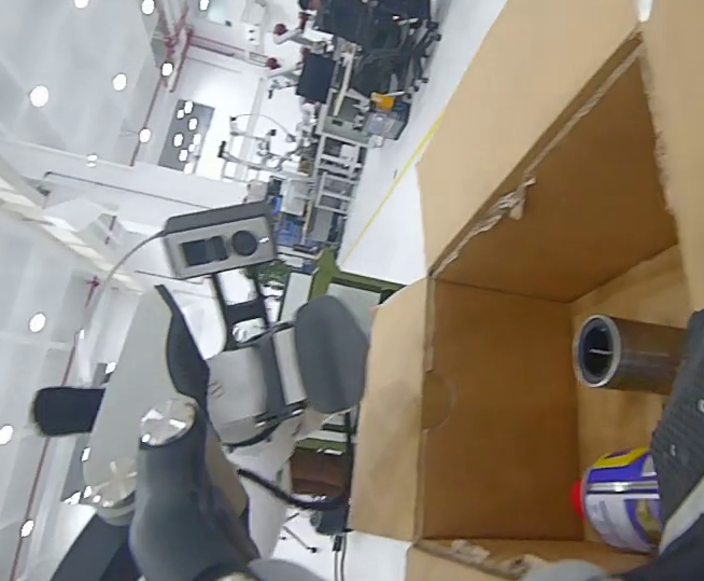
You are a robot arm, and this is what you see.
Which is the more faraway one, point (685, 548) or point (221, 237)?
point (221, 237)
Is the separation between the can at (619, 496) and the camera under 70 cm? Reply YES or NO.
YES
